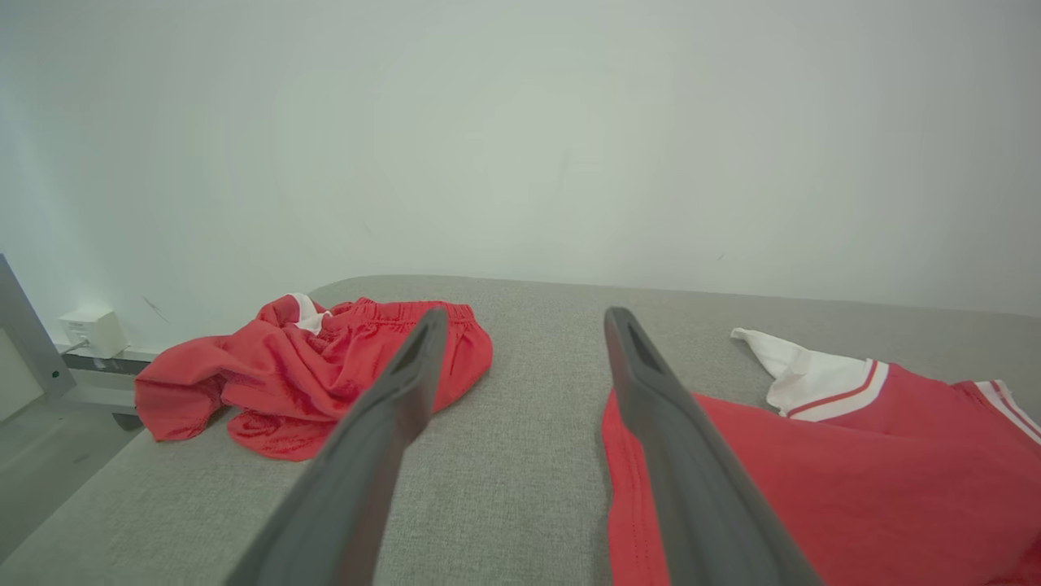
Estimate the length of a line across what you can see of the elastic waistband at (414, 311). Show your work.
Actual size ≈ 10.0 cm
Endpoints: (346, 308), (473, 314)
Size in the image = √((473 − 346)² + (314 − 308)²) = 127 px
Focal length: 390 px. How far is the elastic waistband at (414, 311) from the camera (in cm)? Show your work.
Depth = focal length × actual size / size in the image = 390 × 10.0 / 127 = 30.7 cm
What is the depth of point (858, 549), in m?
0.180
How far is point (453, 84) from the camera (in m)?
0.557
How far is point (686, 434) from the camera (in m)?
0.071
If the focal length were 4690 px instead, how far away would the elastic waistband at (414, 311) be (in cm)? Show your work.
Depth = focal length × actual size / size in the image = 4690 × 10.0 / 127 = 369.3 cm
